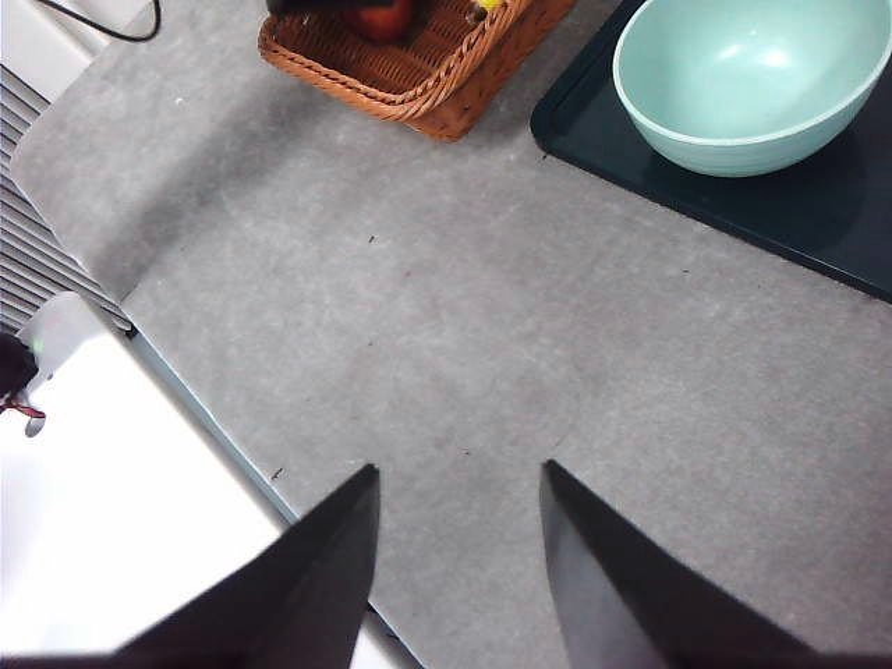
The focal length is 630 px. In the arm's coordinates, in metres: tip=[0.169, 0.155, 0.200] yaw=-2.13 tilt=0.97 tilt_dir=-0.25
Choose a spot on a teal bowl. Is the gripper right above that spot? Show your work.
Teal bowl: at (735, 87)
Spot straight below the gripper: (631, 603)
Gap right in the image ≈ 0.094 m
Gap up in the image ≈ 0.256 m
Image right, in the arm's axes = (cos(yaw), sin(yaw)) = (cos(-2.13), sin(-2.13)) = (-0.531, -0.848)
Image up, in the arm's axes = (-sin(yaw), cos(yaw)) = (0.848, -0.531)
Move = gap right × image right + gap up × image up = 0.094 × (-0.531, -0.848) + 0.256 × (0.848, -0.531) = (0.167, -0.216) m
Goal = tip + move = (0.169, 0.155) + (0.167, -0.216) = (0.336, -0.061) m
Length of the move = √(0.167² + (-0.216)²) = 0.273 m
Lined up (within 0.02 m)? 0.273 ≥ 0.02, so no
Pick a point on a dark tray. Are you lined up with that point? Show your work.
Dark tray: at (818, 212)
Spot straight below the gripper: (631, 603)
Gap right in the image ≈ 0.112 m
Gap up in the image ≈ 0.167 m
Image right, in the arm's axes = (cos(yaw), sin(yaw)) = (cos(-2.13), sin(-2.13)) = (-0.531, -0.848)
Image up, in the arm's axes = (-sin(yaw), cos(yaw)) = (0.848, -0.531)
Move = gap right × image right + gap up × image up = 0.112 × (-0.531, -0.848) + 0.167 × (0.848, -0.531) = (0.082, -0.184) m
Goal = tip + move = (0.169, 0.155) + (0.082, -0.184) = (0.251, -0.029) m
Length of the move = √(0.082² + (-0.184)²) = 0.201 m
Lined up (within 0.02 m)? 0.201 ≥ 0.02, so no
